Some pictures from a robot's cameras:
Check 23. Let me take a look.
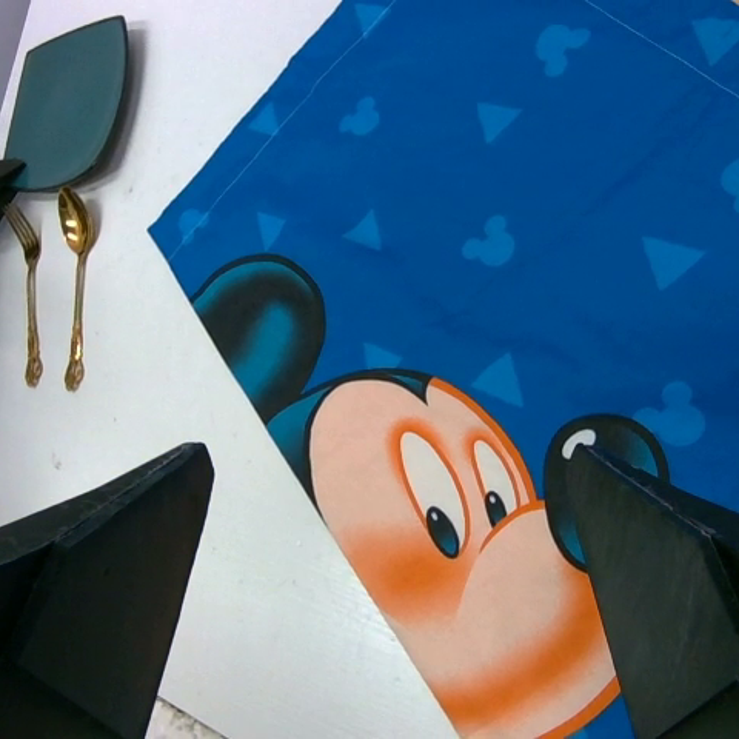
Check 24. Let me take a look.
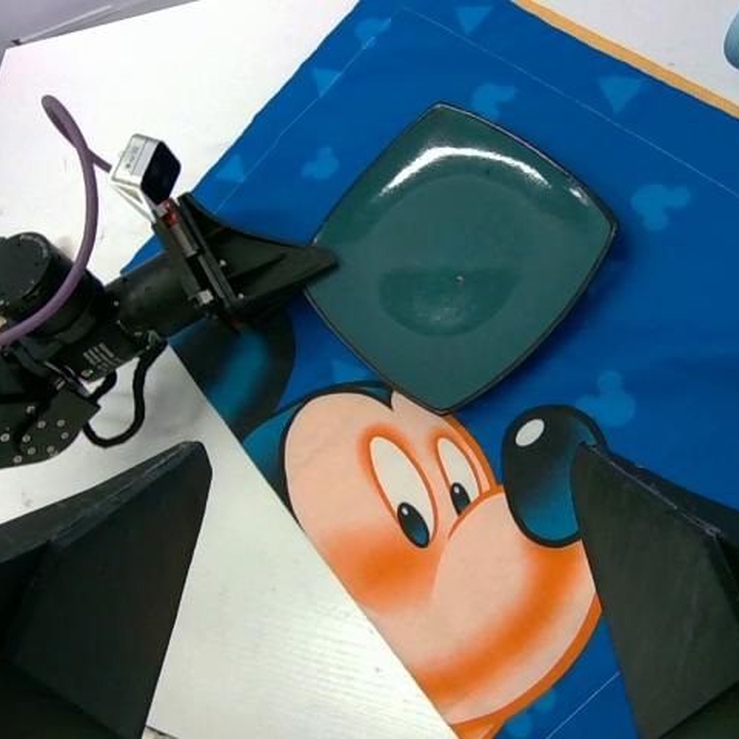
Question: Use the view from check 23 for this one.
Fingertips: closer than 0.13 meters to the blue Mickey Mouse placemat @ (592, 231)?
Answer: No.

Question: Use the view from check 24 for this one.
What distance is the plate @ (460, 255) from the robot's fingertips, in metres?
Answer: Approx. 0.301 meters.

